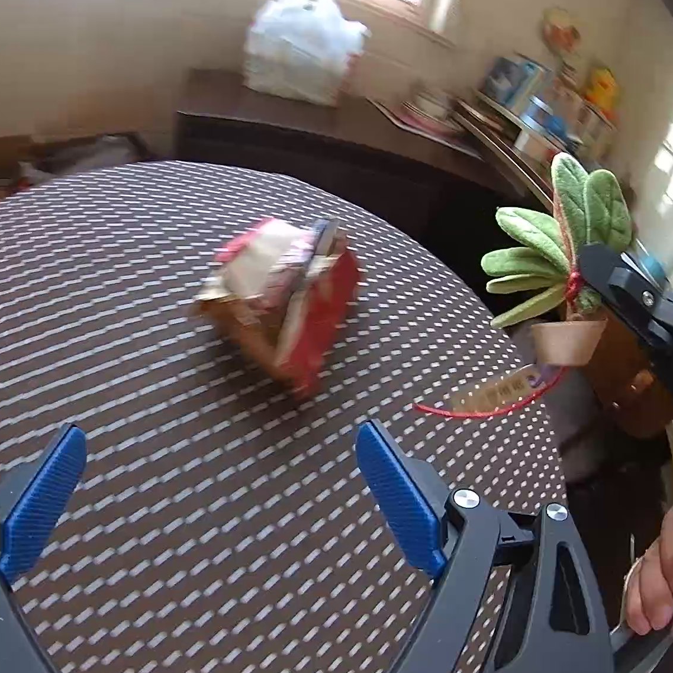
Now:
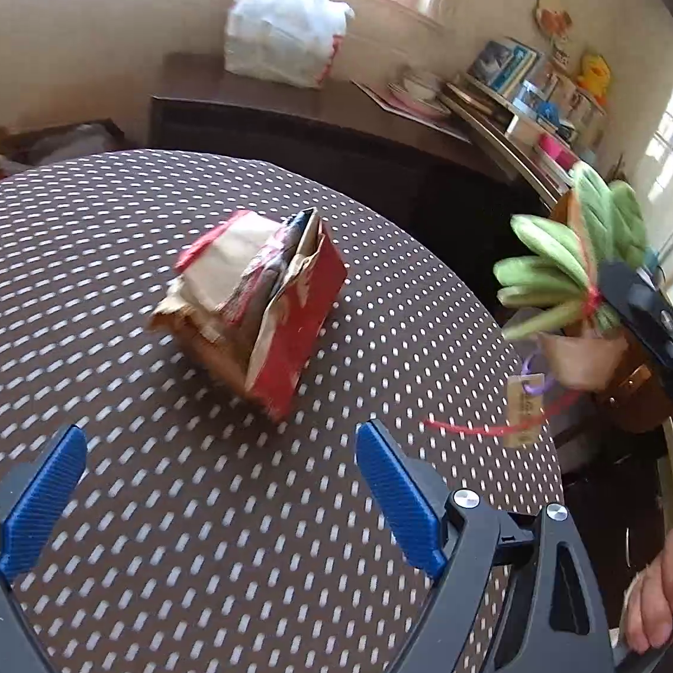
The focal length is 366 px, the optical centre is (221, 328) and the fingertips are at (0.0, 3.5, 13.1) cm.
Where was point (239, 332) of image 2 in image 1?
[271, 318]
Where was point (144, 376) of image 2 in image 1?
[186, 357]
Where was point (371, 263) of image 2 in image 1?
[383, 268]
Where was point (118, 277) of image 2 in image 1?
[155, 274]
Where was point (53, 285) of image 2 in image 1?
[90, 280]
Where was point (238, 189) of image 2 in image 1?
[263, 199]
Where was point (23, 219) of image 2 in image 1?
[56, 224]
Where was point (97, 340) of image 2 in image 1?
[134, 330]
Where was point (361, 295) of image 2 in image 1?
[374, 296]
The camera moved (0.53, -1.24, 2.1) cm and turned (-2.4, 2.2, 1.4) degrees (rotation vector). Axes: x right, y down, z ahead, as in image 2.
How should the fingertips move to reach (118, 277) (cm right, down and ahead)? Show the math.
Same point in image 1: (155, 274)
Lens distortion: too large to triangulate
Depth ≈ 21.9 cm
Right of the camera ≈ -6.4 cm
Down from the camera ≈ -3.2 cm
From the fingertips = (right, down, depth) - fingertips = (-6.4, -3.2, 21.9) - (0.0, 3.5, 13.1) = (-6.4, -6.7, 8.8) cm
Would closing now pinch that exact spot? no
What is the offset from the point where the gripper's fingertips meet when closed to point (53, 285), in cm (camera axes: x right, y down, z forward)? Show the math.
Same point in image 1: (90, 280)
Lens distortion: too large to triangulate
Depth ≈ 20.7 cm
Right of the camera ≈ -10.3 cm
Down from the camera ≈ -2.7 cm
From the fingertips = (right, down, depth) - fingertips = (-10.3, -2.7, 20.7) - (0.0, 3.5, 13.1) = (-10.3, -6.2, 7.6) cm
Would closing now pinch that exact spot? no
